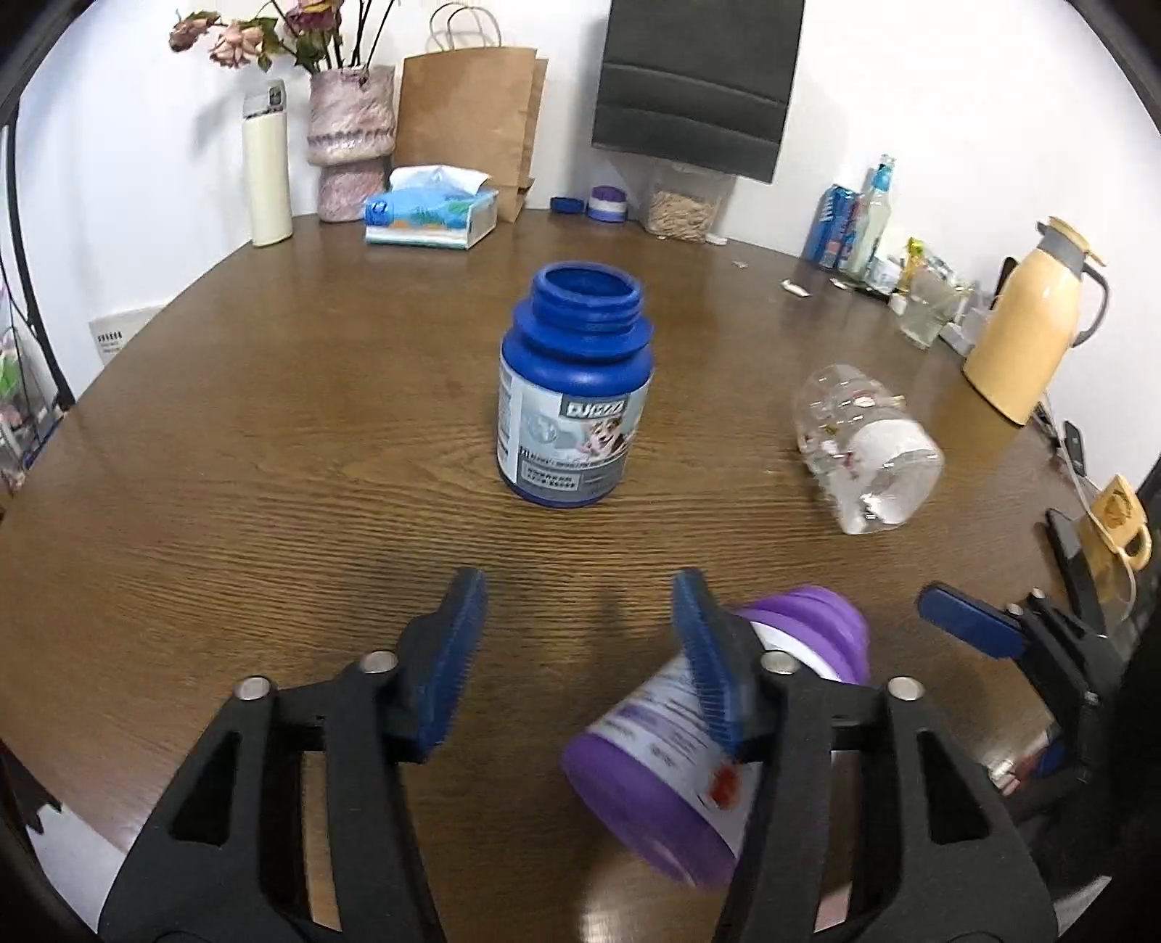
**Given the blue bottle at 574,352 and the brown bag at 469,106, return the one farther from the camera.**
The brown bag

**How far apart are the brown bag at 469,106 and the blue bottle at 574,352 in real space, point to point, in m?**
Around 0.554m

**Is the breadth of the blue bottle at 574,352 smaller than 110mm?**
Yes

